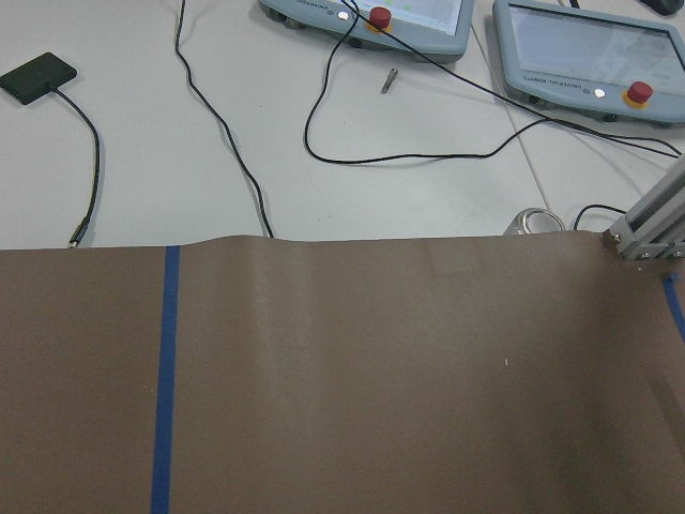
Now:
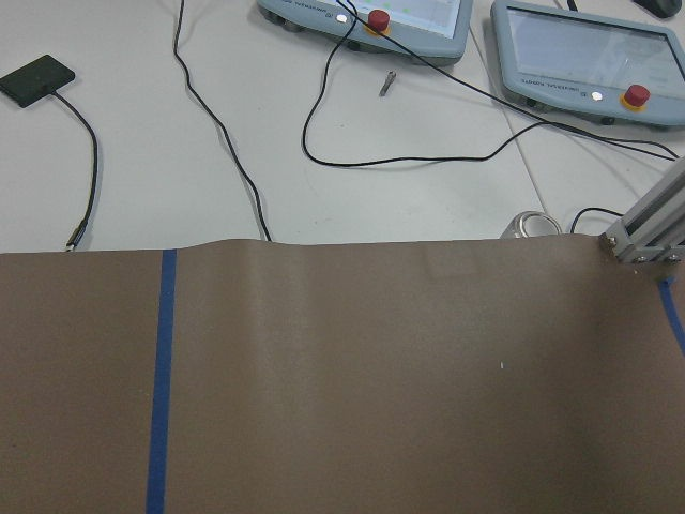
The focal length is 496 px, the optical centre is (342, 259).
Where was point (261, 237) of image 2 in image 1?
[264, 233]
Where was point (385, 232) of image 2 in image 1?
[388, 229]
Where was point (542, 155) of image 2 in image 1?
[544, 152]
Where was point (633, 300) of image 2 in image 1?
[637, 297]
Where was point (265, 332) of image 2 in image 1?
[269, 329]
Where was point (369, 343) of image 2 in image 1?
[373, 340]
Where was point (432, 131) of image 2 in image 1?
[435, 128]
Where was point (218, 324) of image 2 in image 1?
[222, 321]
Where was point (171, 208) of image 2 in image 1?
[174, 205]
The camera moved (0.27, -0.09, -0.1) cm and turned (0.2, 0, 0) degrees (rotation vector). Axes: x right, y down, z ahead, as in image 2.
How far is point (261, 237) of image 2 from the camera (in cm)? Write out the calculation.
In image 1: (264, 233)
Lens distortion: small
With the camera's turn undone = (264, 233) rotated by (-0.2, 0, 0) degrees = (264, 235)
Disparity in x = 264 - 261 = 3 px, too small to triangulate
Depth: about 53.0 cm
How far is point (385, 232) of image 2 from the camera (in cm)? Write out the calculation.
In image 1: (388, 229)
Lens distortion: small
With the camera's turn undone = (388, 229) rotated by (-0.2, 0, 0) degrees = (388, 231)
Disparity in x = 388 - 385 = 3 px, too small to triangulate
Depth: about 56.0 cm
